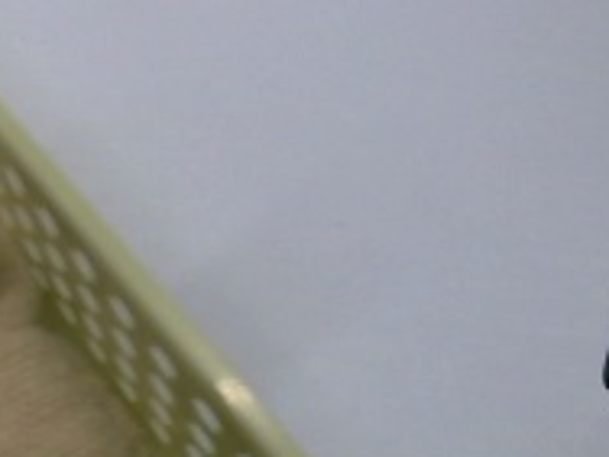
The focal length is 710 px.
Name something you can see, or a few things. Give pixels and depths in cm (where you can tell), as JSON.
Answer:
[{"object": "cream knitted glove", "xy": [8, 448], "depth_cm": 15.5}, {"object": "basket wall", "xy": [72, 319]}]

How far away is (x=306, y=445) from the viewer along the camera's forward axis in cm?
21.1

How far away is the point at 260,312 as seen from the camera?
9.17 inches

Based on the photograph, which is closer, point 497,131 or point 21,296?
point 21,296

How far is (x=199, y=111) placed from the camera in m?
0.276

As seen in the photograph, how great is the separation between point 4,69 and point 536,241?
0.705 feet

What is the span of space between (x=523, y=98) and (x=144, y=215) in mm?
166

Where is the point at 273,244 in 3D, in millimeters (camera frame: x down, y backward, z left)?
(6, -248, 12)

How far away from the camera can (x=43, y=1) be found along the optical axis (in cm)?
29.7

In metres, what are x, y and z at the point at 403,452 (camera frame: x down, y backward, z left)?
(0.068, -0.215, -0.029)

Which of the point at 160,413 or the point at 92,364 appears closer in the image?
the point at 160,413

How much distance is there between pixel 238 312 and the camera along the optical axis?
0.231 meters

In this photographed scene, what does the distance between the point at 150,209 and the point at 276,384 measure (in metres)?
0.078

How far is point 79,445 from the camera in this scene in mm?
161

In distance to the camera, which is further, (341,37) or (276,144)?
(341,37)

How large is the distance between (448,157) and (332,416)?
11.7 centimetres

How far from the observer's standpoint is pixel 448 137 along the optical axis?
28.9 centimetres

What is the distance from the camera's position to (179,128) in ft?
0.888
